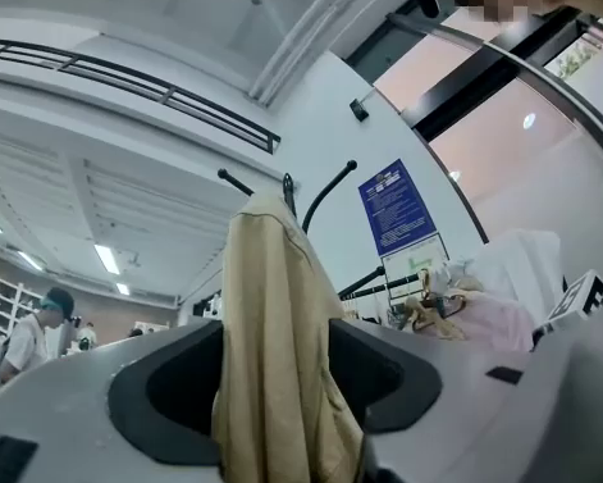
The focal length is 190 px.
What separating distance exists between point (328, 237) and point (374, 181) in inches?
17.78

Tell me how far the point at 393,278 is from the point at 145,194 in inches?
85.75

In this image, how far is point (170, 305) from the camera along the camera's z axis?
4470 millimetres

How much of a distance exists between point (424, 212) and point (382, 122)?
68.8 centimetres

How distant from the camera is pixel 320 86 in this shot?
1807 millimetres

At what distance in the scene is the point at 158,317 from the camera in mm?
4218

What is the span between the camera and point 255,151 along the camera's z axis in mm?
1469

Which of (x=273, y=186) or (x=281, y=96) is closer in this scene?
(x=273, y=186)

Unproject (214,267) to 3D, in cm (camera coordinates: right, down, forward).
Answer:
(-140.2, 43.5, 293.1)

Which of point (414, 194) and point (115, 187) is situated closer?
point (414, 194)

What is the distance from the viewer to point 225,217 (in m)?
2.047

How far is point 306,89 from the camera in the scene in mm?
2084

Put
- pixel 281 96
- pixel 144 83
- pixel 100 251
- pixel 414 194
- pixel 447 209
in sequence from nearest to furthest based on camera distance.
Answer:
1. pixel 447 209
2. pixel 414 194
3. pixel 144 83
4. pixel 100 251
5. pixel 281 96

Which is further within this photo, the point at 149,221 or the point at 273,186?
the point at 149,221

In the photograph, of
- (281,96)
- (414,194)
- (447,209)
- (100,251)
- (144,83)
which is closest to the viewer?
(447,209)

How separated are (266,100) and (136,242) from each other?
119.52 inches

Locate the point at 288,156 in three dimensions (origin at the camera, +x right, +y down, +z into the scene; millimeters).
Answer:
(-127, -935, 2011)

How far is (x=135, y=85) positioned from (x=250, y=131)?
1384 millimetres

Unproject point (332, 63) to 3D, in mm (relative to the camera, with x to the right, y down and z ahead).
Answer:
(427, -2060, 1746)

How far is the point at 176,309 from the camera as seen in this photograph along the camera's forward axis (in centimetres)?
463.5

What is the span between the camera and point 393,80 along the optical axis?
4.626 ft

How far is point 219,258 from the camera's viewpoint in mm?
2776

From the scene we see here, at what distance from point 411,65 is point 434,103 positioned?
675mm
